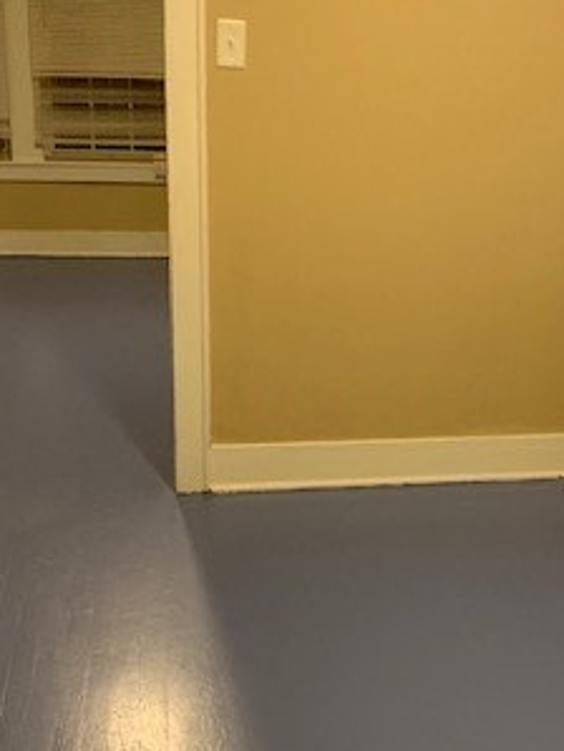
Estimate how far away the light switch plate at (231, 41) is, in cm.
314.1
